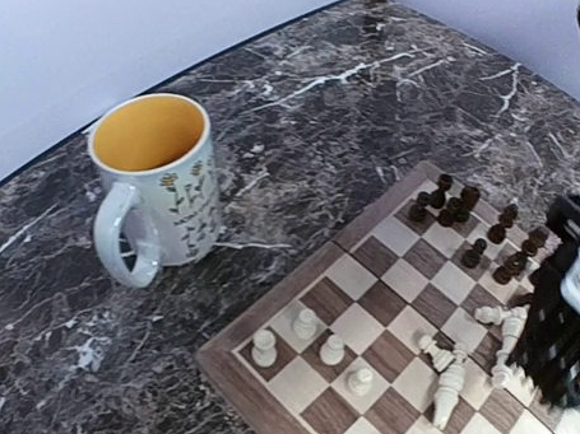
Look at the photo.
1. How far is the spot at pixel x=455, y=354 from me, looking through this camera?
28.5 cm
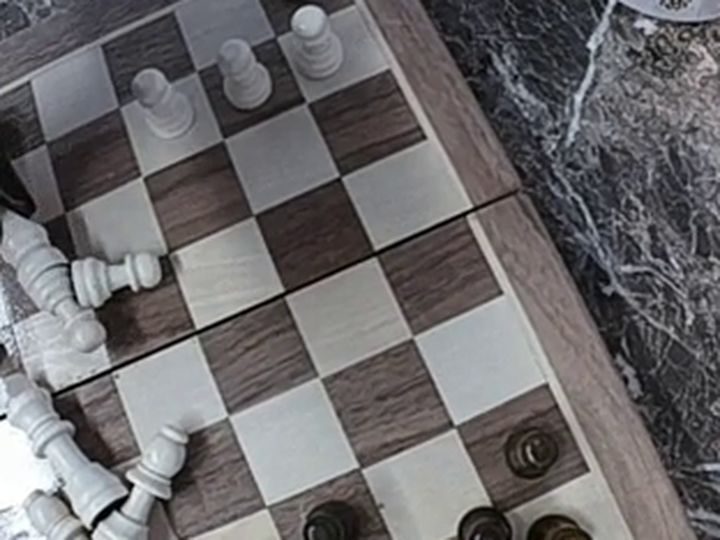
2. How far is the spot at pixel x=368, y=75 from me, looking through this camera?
26.2 cm
